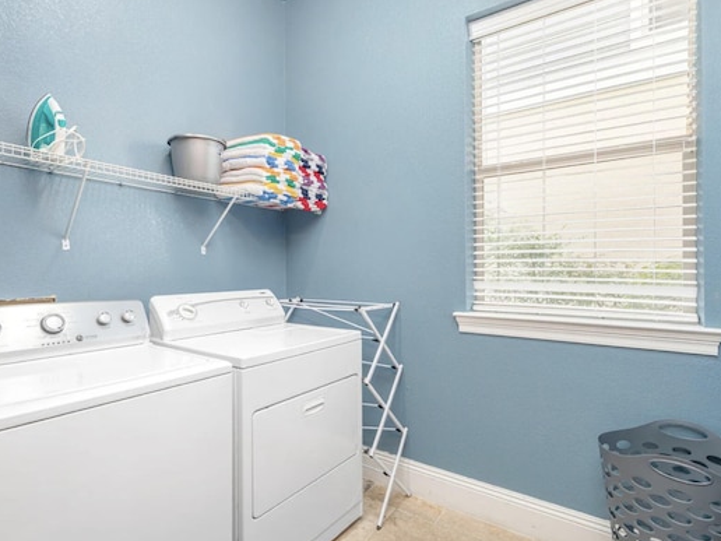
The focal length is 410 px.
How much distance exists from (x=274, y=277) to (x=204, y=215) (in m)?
0.59

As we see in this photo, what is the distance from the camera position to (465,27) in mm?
1928

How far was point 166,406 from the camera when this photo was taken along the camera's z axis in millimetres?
1061

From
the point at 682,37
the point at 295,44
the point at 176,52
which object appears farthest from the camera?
the point at 295,44

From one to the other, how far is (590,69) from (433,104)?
64 cm

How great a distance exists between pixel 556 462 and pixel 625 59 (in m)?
1.62

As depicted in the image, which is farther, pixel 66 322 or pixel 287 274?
pixel 287 274

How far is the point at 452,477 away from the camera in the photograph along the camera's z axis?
1962 millimetres

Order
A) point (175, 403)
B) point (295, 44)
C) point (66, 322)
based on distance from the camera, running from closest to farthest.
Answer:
point (175, 403)
point (66, 322)
point (295, 44)

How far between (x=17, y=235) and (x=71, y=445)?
36.2 inches

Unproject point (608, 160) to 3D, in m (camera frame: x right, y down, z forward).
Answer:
(0.98, -0.44, 1.72)

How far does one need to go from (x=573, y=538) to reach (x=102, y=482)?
5.63ft

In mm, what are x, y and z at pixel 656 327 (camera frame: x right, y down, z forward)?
(1038, 203, 1543)

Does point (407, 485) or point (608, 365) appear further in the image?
point (407, 485)

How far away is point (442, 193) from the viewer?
6.51 ft

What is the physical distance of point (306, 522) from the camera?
152cm

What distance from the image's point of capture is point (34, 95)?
55.3 inches

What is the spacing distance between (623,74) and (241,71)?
1801mm

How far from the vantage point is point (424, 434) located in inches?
80.3

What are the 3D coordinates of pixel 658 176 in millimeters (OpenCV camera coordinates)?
(1111, -351, 1635)

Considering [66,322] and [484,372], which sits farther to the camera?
[484,372]

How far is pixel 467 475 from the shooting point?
1935 millimetres

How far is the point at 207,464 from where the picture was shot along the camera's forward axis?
1.16 metres
